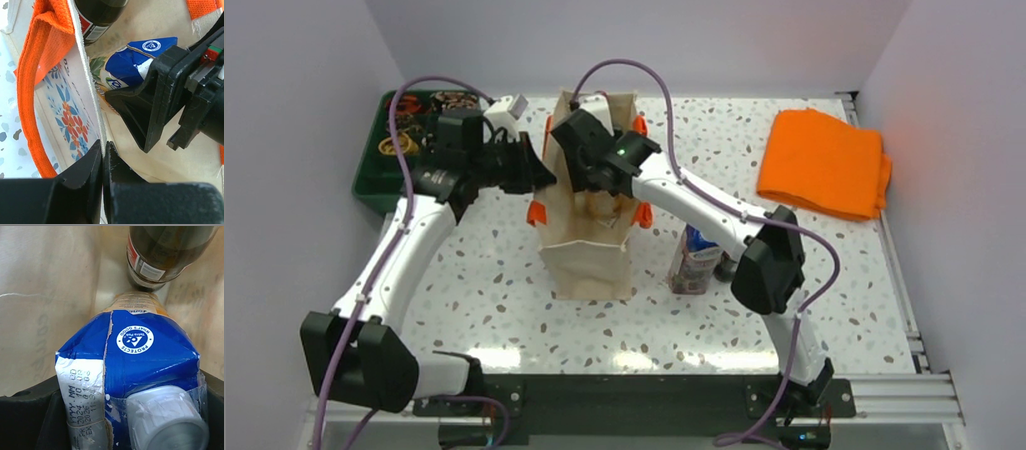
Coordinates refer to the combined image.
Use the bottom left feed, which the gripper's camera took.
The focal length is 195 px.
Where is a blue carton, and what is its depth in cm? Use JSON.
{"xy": [138, 355], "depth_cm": 7.7}
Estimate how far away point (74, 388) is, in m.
0.073
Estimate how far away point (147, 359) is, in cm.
7.6
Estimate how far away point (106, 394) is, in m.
0.071
